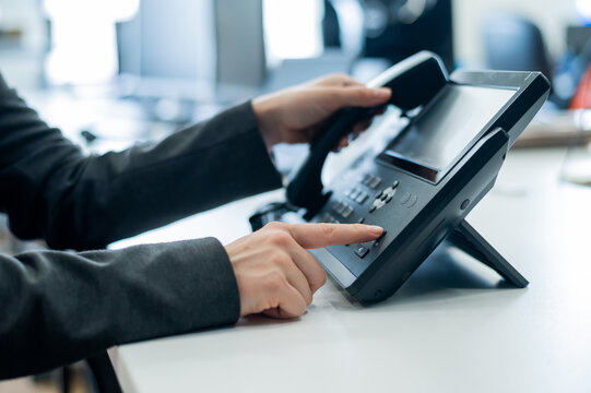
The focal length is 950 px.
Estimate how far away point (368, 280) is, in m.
0.68
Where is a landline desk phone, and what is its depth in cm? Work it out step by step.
Pixel: (416, 174)
Edges: (322, 265), (517, 73)
Size in the image = √((517 - 322)² + (265 - 73)²) = 274 px
True size ≈ 20.8 cm
Distance = focal length · true size / size in the image = 950 · 20.8 / 274 = 72.1 cm
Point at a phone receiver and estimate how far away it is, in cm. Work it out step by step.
Pixel: (404, 95)
Edges: (286, 198), (435, 56)
Size in the image = √((435 - 286)² + (198 - 56)²) = 206 px
True size ≈ 19.0 cm
Distance = focal length · true size / size in the image = 950 · 19.0 / 206 = 87.6 cm
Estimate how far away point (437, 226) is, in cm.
67.7
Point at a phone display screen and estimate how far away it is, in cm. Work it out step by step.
Pixel: (446, 129)
Edges: (396, 165), (509, 88)
Size in the image = √((509 - 396)² + (165 - 88)²) = 137 px
True size ≈ 10.9 cm
Distance = focal length · true size / size in the image = 950 · 10.9 / 137 = 75.6 cm
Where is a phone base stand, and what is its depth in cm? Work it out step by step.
Pixel: (484, 253)
Edges: (453, 229), (526, 286)
Size in the image = √((526 - 453)² + (286 - 229)²) = 93 px
True size ≈ 6.9 cm
Distance = focal length · true size / size in the image = 950 · 6.9 / 93 = 70.5 cm
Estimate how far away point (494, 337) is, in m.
0.64
